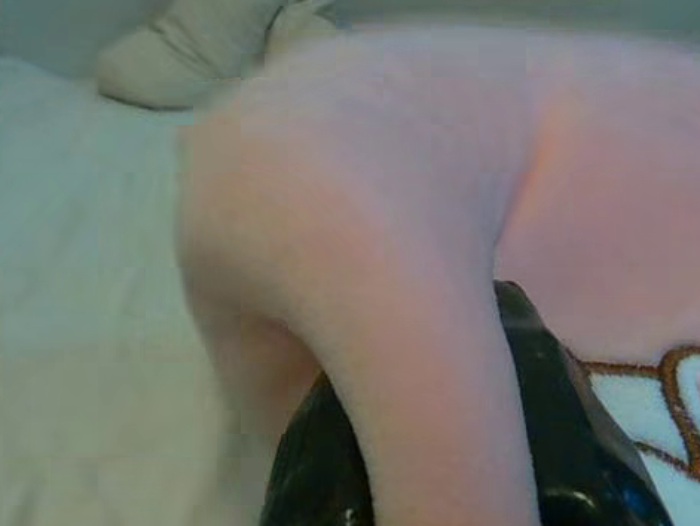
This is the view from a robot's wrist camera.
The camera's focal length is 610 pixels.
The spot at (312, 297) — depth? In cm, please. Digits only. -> 6.5
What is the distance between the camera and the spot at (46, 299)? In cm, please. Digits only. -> 51.7
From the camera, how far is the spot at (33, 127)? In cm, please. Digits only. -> 85.8
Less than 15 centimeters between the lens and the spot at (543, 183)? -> Yes
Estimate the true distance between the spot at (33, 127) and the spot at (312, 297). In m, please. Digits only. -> 0.922
